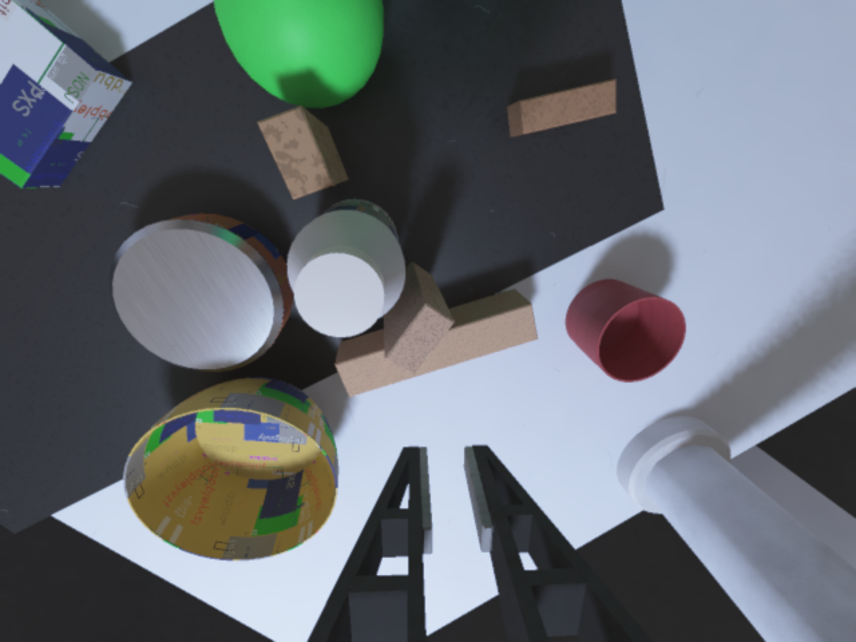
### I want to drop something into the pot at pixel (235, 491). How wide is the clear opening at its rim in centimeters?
11.2

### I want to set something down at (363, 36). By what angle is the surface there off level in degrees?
56

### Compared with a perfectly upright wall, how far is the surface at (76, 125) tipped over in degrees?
0

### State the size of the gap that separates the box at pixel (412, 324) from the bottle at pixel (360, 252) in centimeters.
1.0

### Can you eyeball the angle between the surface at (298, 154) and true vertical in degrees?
90

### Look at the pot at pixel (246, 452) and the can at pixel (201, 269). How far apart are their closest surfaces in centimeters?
0.9

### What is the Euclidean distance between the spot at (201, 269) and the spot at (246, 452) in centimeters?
14.4

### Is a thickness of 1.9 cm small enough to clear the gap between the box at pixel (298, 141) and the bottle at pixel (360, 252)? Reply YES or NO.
NO.

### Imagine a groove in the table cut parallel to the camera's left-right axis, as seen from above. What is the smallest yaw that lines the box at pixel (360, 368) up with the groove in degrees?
16

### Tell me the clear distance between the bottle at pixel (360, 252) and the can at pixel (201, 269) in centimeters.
1.9

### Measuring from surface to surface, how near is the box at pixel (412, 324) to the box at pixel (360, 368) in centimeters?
0.6

